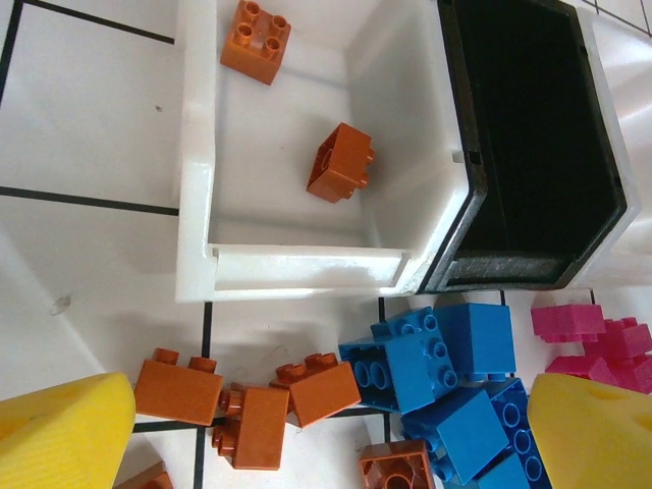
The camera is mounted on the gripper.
**Question:** How far do I need to slide sideways to line up with the orange brick near (397, 464) in millimeters? Reply in plain English.
**Answer:** The lateral shift required before the jaws line up with the orange brick near (397, 464) is 34 millimeters right.

**Question:** how far till the fingertips are even with the orange-brown lego near (257, 40)
Report lengths in millimeters. Reply in plain English.
**Answer:** Along where the gripper points, the separation between its tips and the orange-brown lego near (257, 40) is 181 millimeters.

**Question:** From the fingertips, how far forward (along the gripper axis) is the orange-brown brick near (322, 387) in millimeters? Reply in plain English.
**Answer:** The remaining forward travel before the fingers are even with the orange-brown brick near (322, 387) is 64 millimeters.

